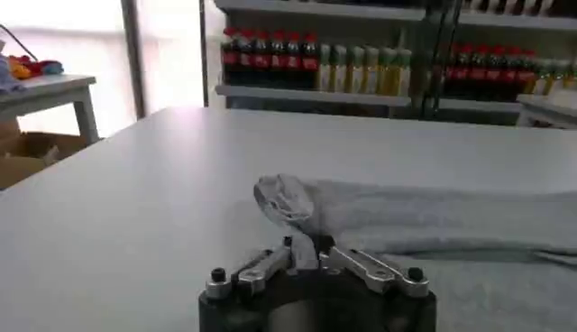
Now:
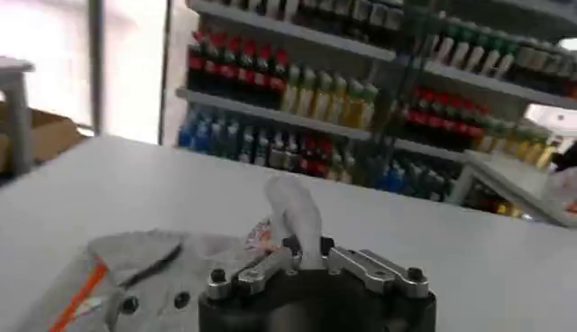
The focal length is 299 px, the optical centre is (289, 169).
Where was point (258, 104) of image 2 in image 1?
[294, 87]
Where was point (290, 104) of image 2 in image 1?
[326, 82]
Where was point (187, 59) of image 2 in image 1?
[222, 58]
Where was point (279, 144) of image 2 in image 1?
hidden
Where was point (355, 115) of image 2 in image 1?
[392, 82]
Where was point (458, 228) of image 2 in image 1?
[537, 141]
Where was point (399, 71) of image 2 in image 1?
[432, 29]
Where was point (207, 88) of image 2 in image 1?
[244, 81]
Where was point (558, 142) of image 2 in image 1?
out of view
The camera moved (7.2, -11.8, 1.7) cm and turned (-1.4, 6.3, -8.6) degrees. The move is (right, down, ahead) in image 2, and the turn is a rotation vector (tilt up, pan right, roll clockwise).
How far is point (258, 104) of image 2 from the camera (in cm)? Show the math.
Same point in image 1: (294, 87)
Lens distortion: small
With the camera's turn undone = (294, 87) rotated by (1.4, -6.3, 8.6) degrees = (274, 78)
Parallax in y = 78 - 104 = -26 px
Pixels from centre = 78 - 169 = -91 px
Depth = (focal length * move down - pixels from centre * move ahead) / parallax = (299 * (-11.8) - (-91) * 1.7) / (-26) = (-3528.2 - (-154.7)) / (-26) = -3373.5 / (-26) = 129.8 cm
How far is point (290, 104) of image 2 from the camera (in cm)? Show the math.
Same point in image 1: (326, 82)
Lens distortion: small
With the camera's turn undone = (326, 82) rotated by (1.4, -6.3, 8.6) degrees = (306, 79)
Parallax in y = 79 - 104 = -25 px
Pixels from centre = 79 - 169 = -90 px
Depth = (focal length * move down - pixels from centre * move ahead) / parallax = (299 * (-11.8) - (-90) * 1.7) / (-25) = (-3528.2 - (-153)) / (-25) = -3375.2 / (-25) = 135.0 cm
